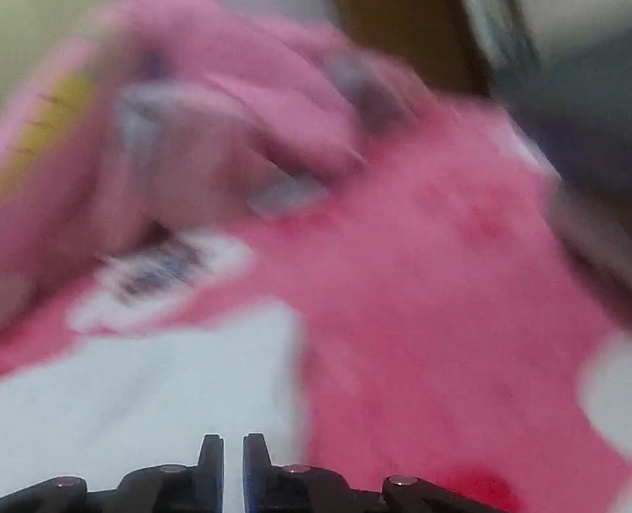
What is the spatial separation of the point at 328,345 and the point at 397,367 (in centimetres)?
6.2

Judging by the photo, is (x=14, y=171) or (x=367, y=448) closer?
(x=367, y=448)

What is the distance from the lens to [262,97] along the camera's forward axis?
2.179 feet

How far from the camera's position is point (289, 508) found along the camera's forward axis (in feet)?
0.28

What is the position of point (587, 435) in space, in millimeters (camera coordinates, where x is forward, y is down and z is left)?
(194, 76, -131)

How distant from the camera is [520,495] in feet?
0.59

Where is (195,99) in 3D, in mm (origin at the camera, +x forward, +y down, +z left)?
(599, -206, 147)

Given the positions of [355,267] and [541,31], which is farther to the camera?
[541,31]

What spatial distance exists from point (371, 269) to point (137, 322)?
239mm

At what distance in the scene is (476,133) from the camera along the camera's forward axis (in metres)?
0.78

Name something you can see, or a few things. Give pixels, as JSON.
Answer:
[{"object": "cloth", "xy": [105, 405]}]

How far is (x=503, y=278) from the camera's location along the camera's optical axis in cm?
35.4

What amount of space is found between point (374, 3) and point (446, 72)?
56.0 cm

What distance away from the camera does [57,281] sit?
658mm

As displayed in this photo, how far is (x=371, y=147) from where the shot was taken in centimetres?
85.1

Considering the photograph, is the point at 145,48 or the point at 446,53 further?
the point at 446,53

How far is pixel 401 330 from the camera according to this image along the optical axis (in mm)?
330

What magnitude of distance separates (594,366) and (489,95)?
9.105 feet
